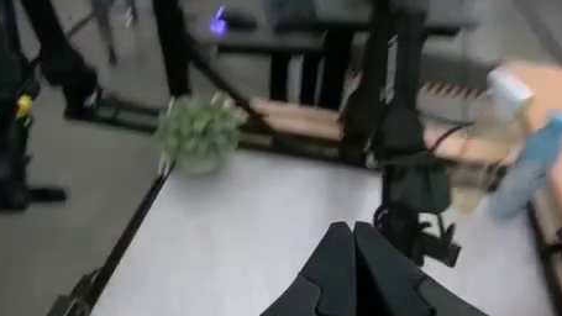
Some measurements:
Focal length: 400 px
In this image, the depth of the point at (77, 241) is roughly 183.3cm.
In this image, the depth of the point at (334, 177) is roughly 82.8cm.
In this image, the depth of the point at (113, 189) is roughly 206.3cm.
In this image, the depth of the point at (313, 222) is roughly 74.0cm.
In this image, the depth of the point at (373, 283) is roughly 7.3cm.
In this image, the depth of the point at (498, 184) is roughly 81.4cm.
